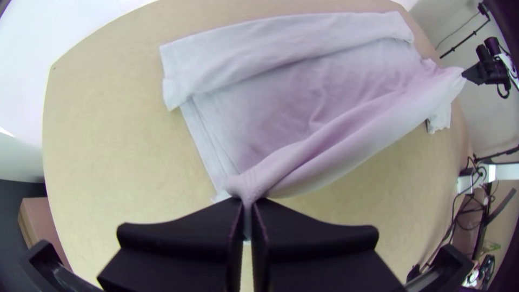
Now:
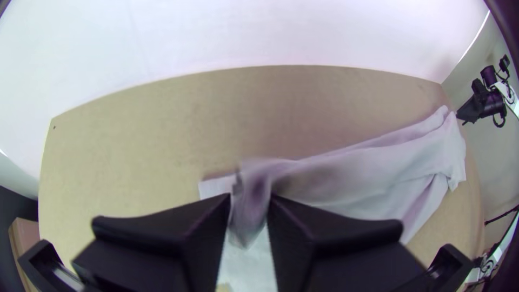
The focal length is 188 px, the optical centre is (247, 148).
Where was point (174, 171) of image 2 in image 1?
[145, 48]
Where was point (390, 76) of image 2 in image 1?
out of view
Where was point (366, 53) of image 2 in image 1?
out of view
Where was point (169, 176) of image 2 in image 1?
[142, 52]
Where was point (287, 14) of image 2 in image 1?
out of view
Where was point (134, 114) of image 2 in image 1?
[118, 31]
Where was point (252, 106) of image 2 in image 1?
[198, 6]
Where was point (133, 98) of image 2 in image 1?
[116, 23]
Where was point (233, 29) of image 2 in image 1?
out of view
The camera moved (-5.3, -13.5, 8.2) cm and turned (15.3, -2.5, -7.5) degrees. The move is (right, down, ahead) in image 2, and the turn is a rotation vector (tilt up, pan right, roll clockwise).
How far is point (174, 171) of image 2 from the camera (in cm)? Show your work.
In image 1: (145, 48)
Lens distortion: too large to triangulate
Depth by eye ≈ 19.5 cm
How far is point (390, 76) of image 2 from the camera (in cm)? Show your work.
In image 1: out of view, so can't triangulate
Depth by eye ≈ 32.5 cm
